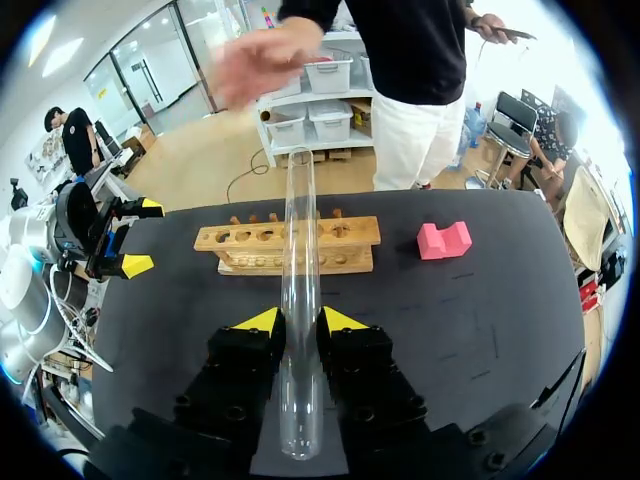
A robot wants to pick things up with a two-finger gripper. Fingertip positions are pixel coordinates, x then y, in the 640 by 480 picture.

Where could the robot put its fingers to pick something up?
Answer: [[427, 263], [443, 227]]

